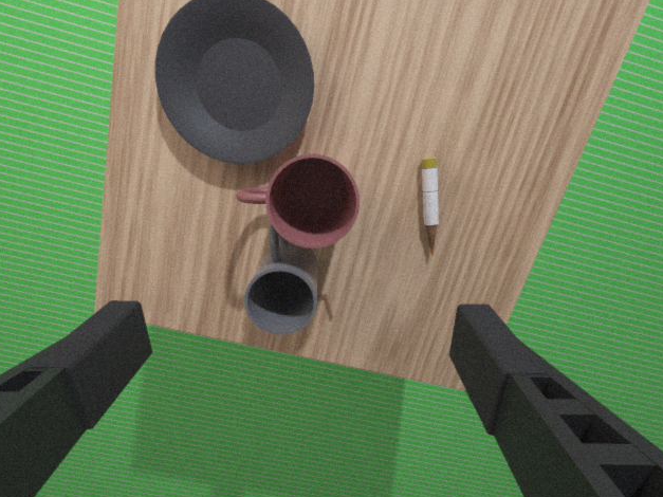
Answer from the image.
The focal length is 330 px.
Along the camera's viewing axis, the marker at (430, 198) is fifteen inches out.
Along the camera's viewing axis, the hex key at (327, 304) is seventeen inches out.
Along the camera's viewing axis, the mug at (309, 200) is fifteen inches out.
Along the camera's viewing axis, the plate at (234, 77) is fourteen inches out.
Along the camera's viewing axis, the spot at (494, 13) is fourteen inches out.
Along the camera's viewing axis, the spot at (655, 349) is forty-seven inches out.
